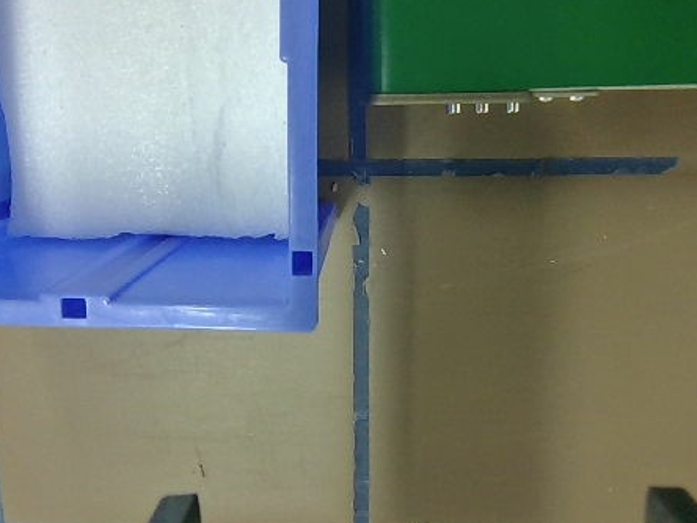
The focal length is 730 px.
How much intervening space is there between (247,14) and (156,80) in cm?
6.0

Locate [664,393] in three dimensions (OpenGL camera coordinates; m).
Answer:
(0.196, -0.082, -0.450)

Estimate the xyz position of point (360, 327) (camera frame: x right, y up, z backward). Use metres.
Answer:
(0.007, -0.040, -0.448)

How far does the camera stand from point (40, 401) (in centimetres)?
46.6

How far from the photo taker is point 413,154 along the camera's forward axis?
42.3cm

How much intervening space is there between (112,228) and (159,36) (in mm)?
107

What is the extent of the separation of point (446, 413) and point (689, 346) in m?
0.154

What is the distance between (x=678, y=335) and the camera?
0.442 meters

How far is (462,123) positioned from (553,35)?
0.093 metres

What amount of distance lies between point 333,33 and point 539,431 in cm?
27.3

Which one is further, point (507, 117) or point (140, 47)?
point (507, 117)

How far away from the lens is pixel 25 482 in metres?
0.479

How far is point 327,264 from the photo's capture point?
0.439 m

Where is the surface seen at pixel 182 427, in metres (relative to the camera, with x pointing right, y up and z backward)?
(-0.105, -0.106, -0.467)

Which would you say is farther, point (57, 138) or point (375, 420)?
point (375, 420)

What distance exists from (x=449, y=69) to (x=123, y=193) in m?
0.189

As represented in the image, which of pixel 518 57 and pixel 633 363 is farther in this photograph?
pixel 633 363

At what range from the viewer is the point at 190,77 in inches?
15.16

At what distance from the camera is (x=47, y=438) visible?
472 mm

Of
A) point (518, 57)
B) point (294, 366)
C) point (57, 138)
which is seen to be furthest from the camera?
point (294, 366)

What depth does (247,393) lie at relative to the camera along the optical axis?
0.460 metres

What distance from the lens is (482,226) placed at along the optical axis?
1.415ft

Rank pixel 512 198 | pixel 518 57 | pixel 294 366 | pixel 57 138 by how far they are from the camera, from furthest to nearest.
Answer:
pixel 294 366 → pixel 512 198 → pixel 57 138 → pixel 518 57
